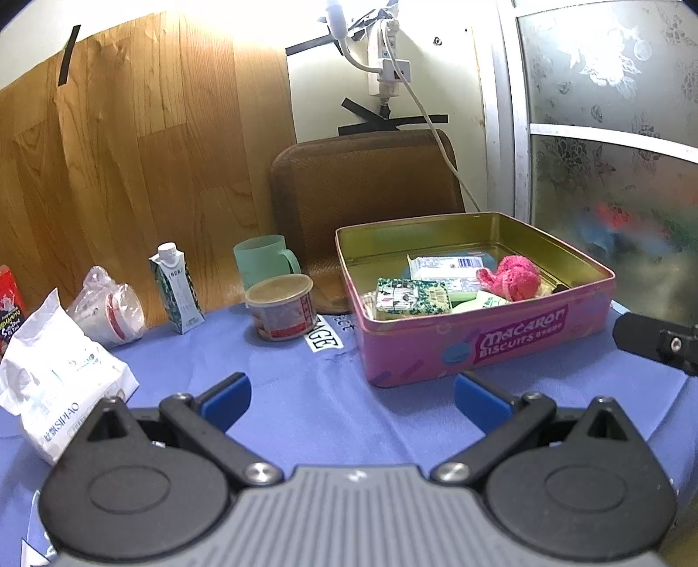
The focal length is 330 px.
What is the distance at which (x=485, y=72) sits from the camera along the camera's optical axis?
1.747 feet

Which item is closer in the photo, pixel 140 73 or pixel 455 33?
pixel 140 73

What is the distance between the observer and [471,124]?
0.60m

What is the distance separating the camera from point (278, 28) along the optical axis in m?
0.40

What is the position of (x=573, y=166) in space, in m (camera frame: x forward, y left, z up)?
(0.479, -0.414, 0.250)

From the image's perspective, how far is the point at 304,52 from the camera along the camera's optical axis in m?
0.43

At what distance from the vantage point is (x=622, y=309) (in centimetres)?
33.7

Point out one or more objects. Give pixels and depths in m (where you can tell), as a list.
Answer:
- green-and-white patterned tissue packet (412,299): 0.323 m
- white soft tissue pack (57,375)
- blue cloth (284,384): 0.305 m
- white cap (167,251): 0.398 m
- pale green plastic mug (264,260): 0.440 m
- fluffy pink knitted soft toy (515,277): 0.324 m

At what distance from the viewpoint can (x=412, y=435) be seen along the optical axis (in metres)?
0.23

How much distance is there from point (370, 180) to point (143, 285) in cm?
44.4

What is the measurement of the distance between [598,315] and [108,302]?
26.16 inches

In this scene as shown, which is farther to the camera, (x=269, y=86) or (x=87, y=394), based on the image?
(x=269, y=86)

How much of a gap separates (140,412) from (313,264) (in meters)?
0.48

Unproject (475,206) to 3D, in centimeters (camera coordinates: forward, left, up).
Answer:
(67.1, -26.6, 20.5)

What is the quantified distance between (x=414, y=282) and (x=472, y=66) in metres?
0.55

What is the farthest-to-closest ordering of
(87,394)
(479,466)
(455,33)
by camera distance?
(455,33)
(87,394)
(479,466)

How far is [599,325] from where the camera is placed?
0.991ft

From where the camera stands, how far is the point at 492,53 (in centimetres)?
49.9
